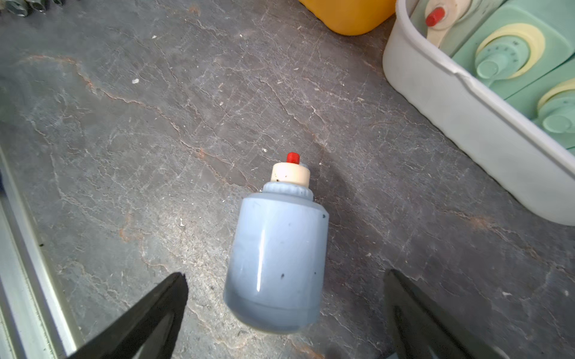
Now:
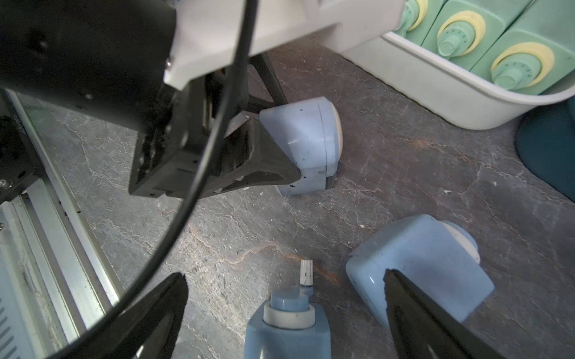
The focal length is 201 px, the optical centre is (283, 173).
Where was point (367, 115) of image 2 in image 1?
[416, 174]
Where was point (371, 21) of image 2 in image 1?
moved
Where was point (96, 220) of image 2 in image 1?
[63, 261]
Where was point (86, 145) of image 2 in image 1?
[56, 156]
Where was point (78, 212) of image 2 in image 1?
[40, 246]
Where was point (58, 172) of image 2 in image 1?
[18, 187]
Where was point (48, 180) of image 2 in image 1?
[5, 195]
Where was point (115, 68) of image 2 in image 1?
moved
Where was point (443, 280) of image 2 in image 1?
out of view
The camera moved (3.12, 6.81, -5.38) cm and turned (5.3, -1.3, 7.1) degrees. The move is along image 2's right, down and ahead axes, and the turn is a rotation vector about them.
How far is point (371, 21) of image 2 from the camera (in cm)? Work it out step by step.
Match in image 1: it moved, so can't triangulate
Estimated depth ≈ 7.4 cm
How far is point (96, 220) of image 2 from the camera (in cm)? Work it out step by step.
Match in image 1: (63, 261)
Lens distortion: small
With the camera's turn undone = (63, 261) rotated by (-5.3, 1.3, -7.1) degrees = (76, 309)
Disparity in y = 309 − 220 = 89 px
Pixels from centre = 309 − 173 = 136 px
Depth = (focal length × move down − pixels from centre × move ahead) ÷ disparity = (201 × 6.81 − 136 × (-5.38)) ÷ 89 = (1368.81 − (-731.68)) ÷ 89 = 2100.49 ÷ 89 = 23.6 cm
